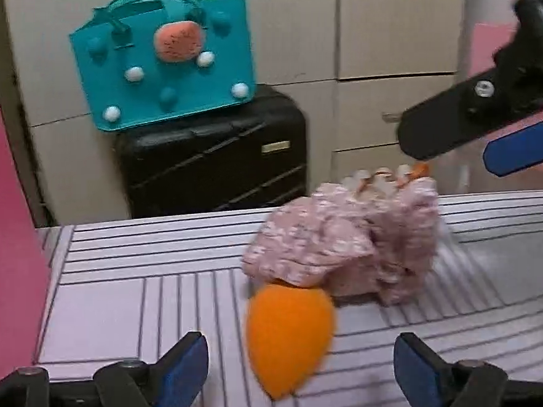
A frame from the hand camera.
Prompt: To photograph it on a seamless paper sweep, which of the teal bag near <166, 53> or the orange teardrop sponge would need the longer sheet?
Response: the teal bag

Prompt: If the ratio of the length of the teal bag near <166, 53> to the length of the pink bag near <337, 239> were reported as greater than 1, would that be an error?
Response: no

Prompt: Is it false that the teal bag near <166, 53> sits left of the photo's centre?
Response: no

